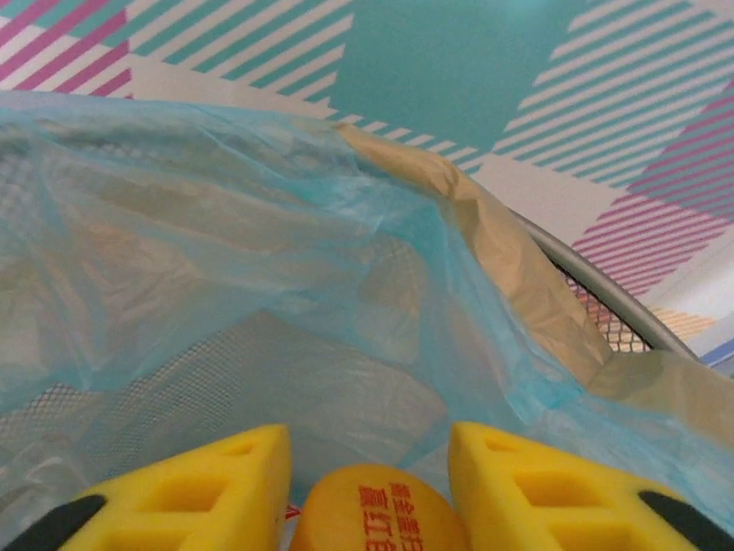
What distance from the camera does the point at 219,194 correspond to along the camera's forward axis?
4.83 inches

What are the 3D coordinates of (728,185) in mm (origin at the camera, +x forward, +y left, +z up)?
(255, -209, 52)

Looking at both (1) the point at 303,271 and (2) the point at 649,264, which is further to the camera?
(2) the point at 649,264

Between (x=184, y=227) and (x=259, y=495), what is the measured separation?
0.247ft

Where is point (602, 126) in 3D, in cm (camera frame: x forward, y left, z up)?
(22.4, -12.1, 7.5)

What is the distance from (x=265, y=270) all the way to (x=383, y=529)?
82 millimetres

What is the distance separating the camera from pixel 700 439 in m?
0.114

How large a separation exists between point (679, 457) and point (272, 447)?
0.103 meters

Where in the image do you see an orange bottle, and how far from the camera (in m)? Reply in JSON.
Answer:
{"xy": [377, 517], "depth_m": 0.070}

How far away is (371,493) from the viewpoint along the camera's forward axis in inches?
2.90

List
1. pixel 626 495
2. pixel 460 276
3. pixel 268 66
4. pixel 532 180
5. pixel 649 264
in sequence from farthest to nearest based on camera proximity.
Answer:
pixel 649 264 → pixel 532 180 → pixel 268 66 → pixel 460 276 → pixel 626 495

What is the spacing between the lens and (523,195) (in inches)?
10.14

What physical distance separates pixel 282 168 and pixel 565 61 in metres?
0.146

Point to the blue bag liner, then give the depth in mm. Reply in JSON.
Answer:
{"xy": [229, 276], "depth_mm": 126}

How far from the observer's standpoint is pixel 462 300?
0.442 feet

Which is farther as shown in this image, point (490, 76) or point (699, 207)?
point (699, 207)

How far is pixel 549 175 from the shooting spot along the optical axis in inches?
9.69

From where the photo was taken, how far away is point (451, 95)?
0.687 feet

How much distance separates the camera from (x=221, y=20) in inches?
7.16
